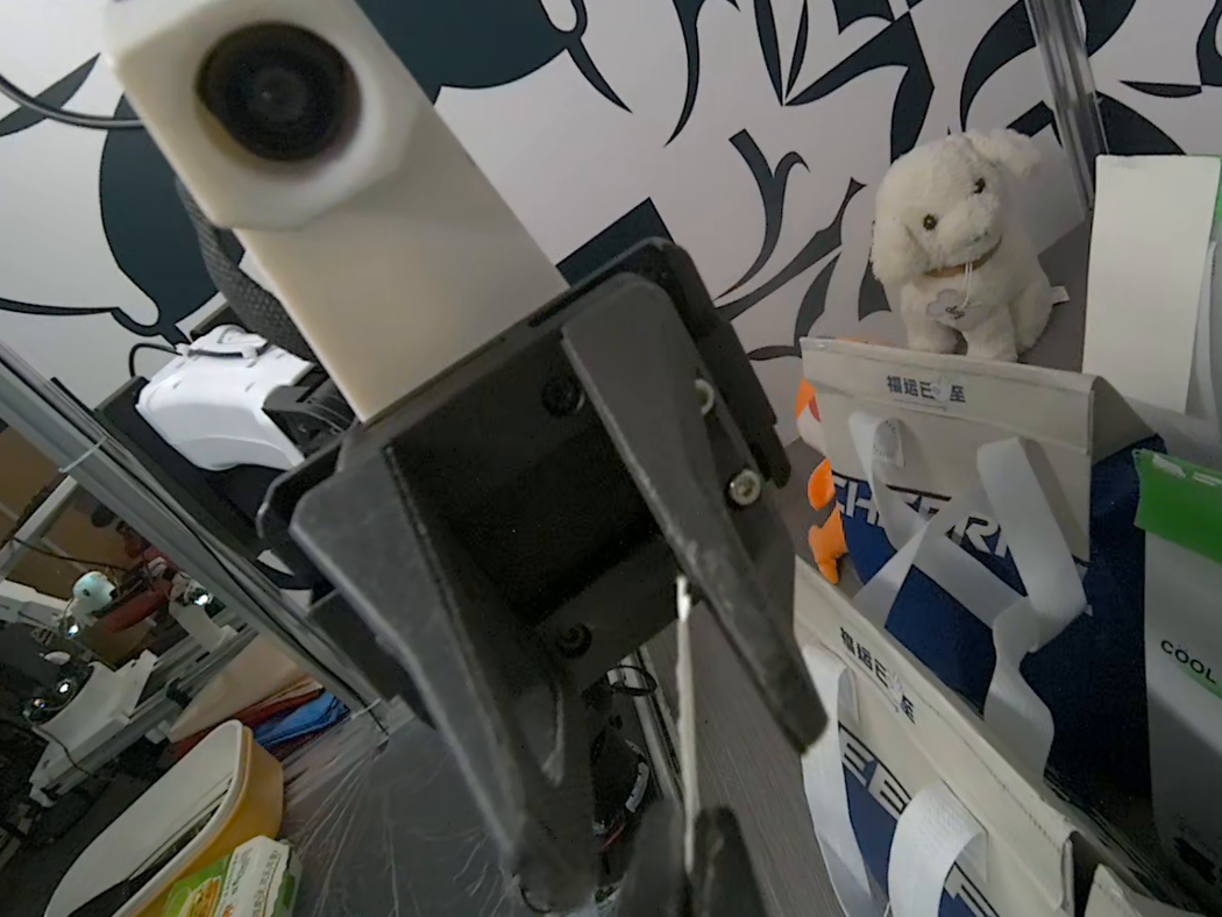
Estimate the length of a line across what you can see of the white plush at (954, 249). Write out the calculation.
Physical span ~ 16.0 cm
Edges: (870, 258), (1030, 242)
Apparent span = sqrt((1030 - 870)**2 + (258 - 242)**2) = 161 px
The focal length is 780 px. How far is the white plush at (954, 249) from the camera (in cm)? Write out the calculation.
Depth = focal length * physical span / apparent span = 780 * 16.0 / 161 = 77.5 cm
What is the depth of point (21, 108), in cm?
61.4
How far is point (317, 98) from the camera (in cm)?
12.6
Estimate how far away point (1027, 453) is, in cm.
39.1
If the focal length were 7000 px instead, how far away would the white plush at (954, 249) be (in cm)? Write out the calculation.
Depth = focal length * physical span / apparent span = 7000 * 16.0 / 161 = 695.7 cm
